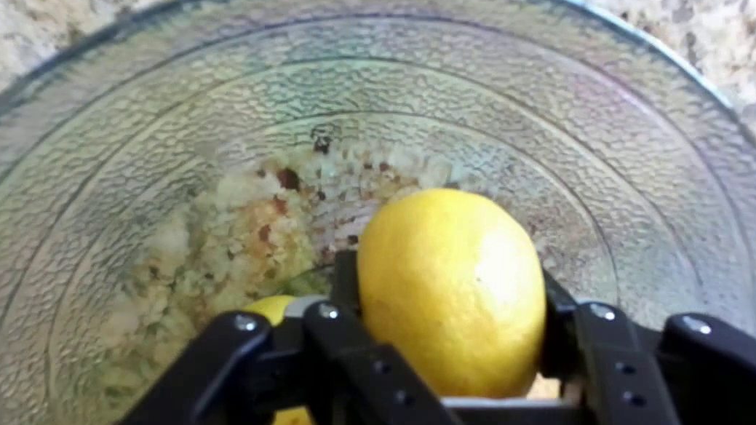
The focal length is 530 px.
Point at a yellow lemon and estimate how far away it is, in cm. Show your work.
Pixel: (451, 292)
Endpoints: (359, 293), (545, 293)
Apparent size = 545 - 359 = 186 px
True size ≈ 4.8 cm
Distance = focal length * true size / apparent size = 530 * 4.8 / 186 = 13.7 cm
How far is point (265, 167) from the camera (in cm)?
22.9
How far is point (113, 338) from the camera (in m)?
0.24
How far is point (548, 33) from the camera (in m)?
0.14
